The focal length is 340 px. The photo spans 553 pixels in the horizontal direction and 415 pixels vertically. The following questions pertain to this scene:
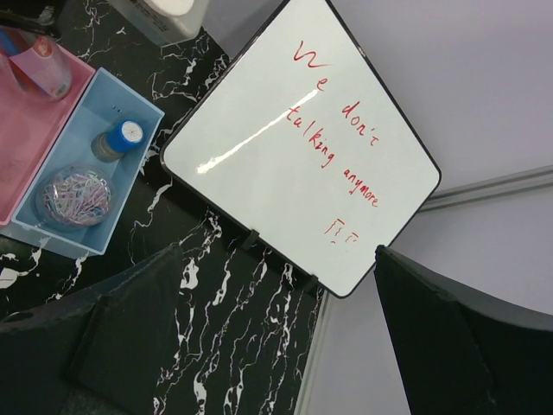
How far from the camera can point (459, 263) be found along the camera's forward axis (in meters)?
0.577

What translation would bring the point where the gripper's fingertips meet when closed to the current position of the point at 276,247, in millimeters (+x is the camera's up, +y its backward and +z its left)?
(-36, -367, 4)

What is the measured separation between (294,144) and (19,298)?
35.4 cm

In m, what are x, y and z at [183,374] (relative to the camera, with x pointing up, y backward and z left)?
(-0.197, -0.405, 0.116)

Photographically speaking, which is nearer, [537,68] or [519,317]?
[519,317]

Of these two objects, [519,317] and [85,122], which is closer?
[519,317]

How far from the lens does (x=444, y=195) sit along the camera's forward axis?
2.161 feet

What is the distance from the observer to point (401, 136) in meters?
0.546

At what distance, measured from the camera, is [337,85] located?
1.543 ft

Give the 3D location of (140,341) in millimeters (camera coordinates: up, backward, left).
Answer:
(-41, -105, 44)

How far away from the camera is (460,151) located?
58.0cm

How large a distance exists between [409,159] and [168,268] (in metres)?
0.522

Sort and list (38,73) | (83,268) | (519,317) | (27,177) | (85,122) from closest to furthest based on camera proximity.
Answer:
(519,317), (38,73), (27,177), (83,268), (85,122)

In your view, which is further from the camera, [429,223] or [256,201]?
[429,223]

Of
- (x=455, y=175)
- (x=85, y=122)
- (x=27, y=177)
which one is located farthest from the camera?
(x=455, y=175)

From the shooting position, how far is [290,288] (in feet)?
1.856

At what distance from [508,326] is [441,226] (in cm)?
63.7

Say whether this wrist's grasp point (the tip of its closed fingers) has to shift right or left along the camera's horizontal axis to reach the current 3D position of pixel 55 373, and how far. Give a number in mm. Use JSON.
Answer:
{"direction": "left", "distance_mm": 43}

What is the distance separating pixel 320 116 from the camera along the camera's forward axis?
47.5cm

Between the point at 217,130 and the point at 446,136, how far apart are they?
38.6 cm

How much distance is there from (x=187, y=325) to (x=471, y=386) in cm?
39.6

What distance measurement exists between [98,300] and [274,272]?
46.7 centimetres

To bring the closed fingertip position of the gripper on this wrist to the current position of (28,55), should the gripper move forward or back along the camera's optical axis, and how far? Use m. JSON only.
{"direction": "forward", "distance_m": 0.103}

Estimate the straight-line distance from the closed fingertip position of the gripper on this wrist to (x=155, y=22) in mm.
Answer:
119

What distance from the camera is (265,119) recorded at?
44.4cm

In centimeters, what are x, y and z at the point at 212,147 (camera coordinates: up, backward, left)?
(8.0, -42.6, 8.5)

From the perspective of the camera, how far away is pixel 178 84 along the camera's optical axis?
48.7 cm
